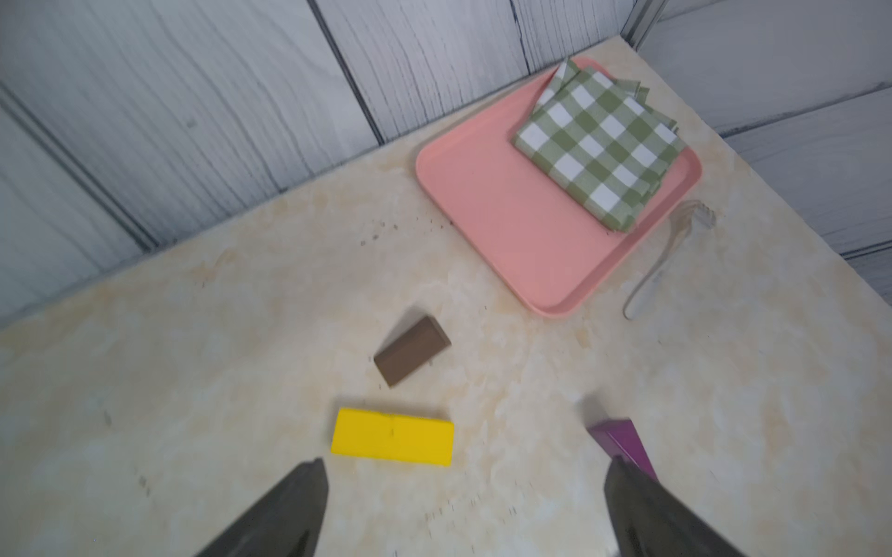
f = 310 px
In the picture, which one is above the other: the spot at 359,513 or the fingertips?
the fingertips

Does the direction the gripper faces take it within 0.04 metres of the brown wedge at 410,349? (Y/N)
N

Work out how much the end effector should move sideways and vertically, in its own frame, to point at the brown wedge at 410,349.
left: 0.038 metres; down: 0.065 metres

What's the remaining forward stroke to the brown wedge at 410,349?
about 0.147 metres

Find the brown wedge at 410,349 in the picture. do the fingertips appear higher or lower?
lower

